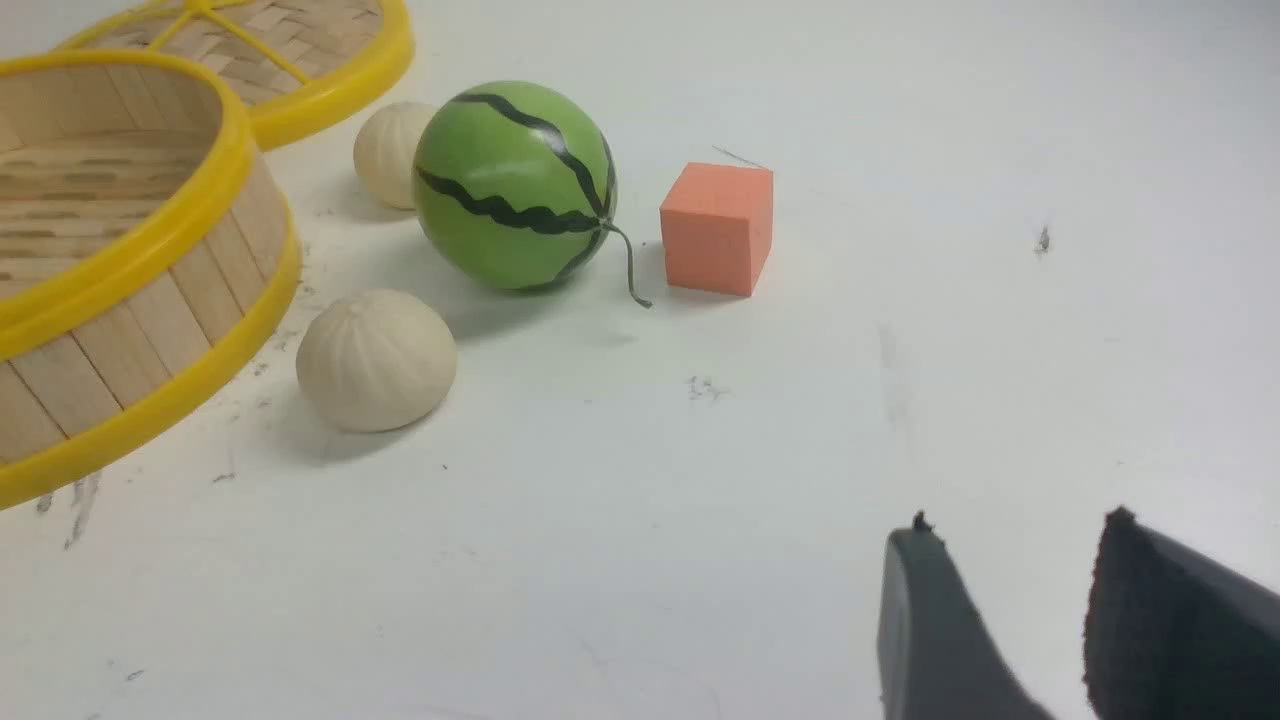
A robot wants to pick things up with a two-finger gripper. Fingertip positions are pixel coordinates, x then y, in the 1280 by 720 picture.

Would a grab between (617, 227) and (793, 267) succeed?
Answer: No

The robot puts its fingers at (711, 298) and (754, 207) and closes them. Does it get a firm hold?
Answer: Yes

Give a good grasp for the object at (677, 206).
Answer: [[654, 238], [794, 259]]

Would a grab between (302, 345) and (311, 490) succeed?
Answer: No

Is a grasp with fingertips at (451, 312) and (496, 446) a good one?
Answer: No

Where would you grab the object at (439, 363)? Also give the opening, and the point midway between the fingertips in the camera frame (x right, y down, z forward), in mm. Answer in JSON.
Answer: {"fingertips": [[276, 398], [488, 383]], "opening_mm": 75, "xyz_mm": [-96, 5, 314]}

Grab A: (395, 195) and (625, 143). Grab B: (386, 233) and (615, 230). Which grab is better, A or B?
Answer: A

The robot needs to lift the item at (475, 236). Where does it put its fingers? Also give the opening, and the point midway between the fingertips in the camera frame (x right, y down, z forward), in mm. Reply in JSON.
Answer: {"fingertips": [[402, 191], [622, 179]], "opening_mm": 82, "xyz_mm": [-54, -70, 332]}

